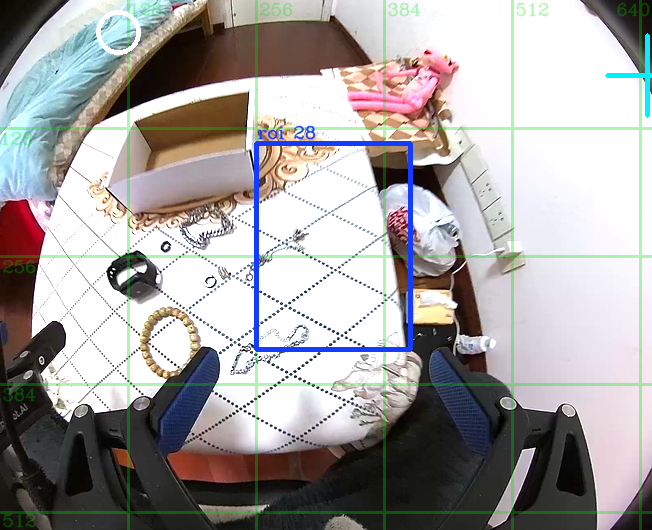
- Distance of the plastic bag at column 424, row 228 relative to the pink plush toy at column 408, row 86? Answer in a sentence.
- Measured in 3D, the distance from the pink plush toy at column 408, row 86 to the plastic bag at column 424, row 228 is 492 mm.
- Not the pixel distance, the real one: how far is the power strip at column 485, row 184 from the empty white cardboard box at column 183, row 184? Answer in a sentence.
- The power strip at column 485, row 184 and the empty white cardboard box at column 183, row 184 sit about 680 mm from each other.
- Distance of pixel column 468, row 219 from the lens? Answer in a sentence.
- Pixel column 468, row 219 sits 650 mm from the camera.
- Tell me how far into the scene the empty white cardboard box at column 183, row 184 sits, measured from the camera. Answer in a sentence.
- In camera coordinates, the empty white cardboard box at column 183, row 184 has a depth of 234 mm.
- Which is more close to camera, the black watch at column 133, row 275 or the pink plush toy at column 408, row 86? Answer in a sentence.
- In the comparison between the black watch at column 133, row 275 and the pink plush toy at column 408, row 86, the closer to the camera is the black watch.
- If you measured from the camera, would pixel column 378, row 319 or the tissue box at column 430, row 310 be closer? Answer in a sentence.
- In the comparison between pixel column 378, row 319 and the tissue box at column 430, row 310, the closer to the camera is pixel column 378, row 319.
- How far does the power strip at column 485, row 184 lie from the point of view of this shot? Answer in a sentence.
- The power strip at column 485, row 184 has a depth from the camera of 541 mm.
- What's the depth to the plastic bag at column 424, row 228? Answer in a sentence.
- Measured from the camera, the plastic bag at column 424, row 228 is 590 mm away.
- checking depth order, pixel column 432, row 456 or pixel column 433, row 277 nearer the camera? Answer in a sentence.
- Of pixel column 432, row 456 and pixel column 433, row 277, nearest the camera position is pixel column 432, row 456.
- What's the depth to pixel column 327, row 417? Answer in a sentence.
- Pixel column 327, row 417 sits 219 mm from the camera.
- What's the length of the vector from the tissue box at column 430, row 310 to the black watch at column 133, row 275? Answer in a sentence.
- Between the tissue box at column 430, row 310 and the black watch at column 133, row 275, the distance is 647 mm.
